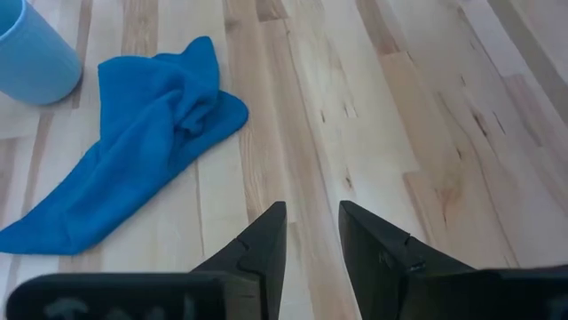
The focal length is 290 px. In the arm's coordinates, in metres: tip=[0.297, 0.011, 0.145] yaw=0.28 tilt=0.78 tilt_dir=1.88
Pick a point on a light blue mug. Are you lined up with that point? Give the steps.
Light blue mug: pixel (40, 63)
Where the gripper would land if lowered vertically: (301, 256)
Offset right in the image ≈ -0.262 m
Offset up in the image ≈ 0.178 m
Image right, in the arm's axes = (cos(yaw), sin(yaw)) = (cos(0.28), sin(0.28)) = (0.961, 0.276)
Image up, in the arm's axes = (-sin(yaw), cos(yaw)) = (-0.276, 0.961)
Move = offset right × image right + offset up × image up = -0.262 × (0.961, 0.276) + 0.178 × (-0.276, 0.961) = (-0.301, 0.099) m
Goal = tip + move = (0.297, 0.011) + (-0.301, 0.099) = (-0.004, 0.110) m
Distance to move = √((-0.301)² + 0.099²) = 0.317 m
Lined up (within 0.02 m)? 0.317 ≥ 0.02, so no
